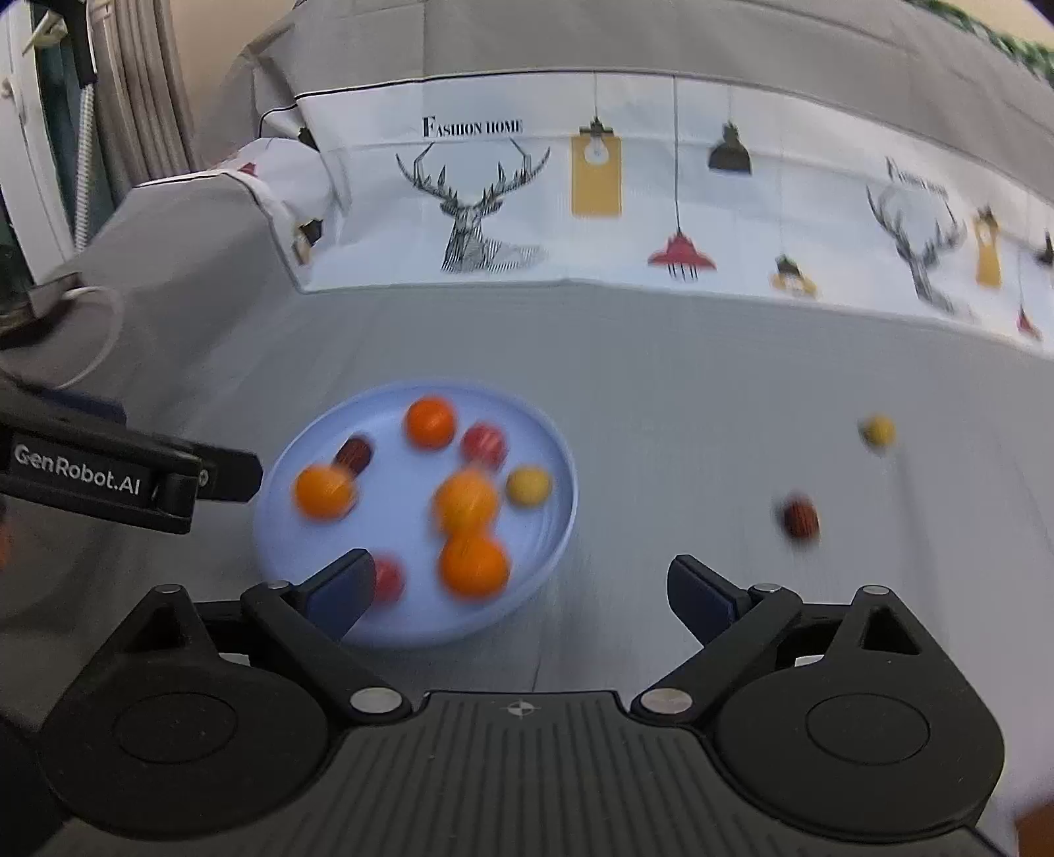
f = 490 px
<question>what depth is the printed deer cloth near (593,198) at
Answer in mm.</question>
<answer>Roughly 538 mm.</answer>
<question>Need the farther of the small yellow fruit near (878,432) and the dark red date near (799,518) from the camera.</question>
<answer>The more distant is the small yellow fruit.</answer>
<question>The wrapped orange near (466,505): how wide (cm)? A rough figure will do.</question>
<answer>I'd estimate 4 cm.</answer>
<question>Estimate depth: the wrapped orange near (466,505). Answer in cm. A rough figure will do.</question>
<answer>27 cm.</answer>
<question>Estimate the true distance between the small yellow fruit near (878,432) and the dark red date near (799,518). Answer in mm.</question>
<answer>I get 133 mm.</answer>
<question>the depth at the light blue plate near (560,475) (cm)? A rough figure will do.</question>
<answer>30 cm or so.</answer>
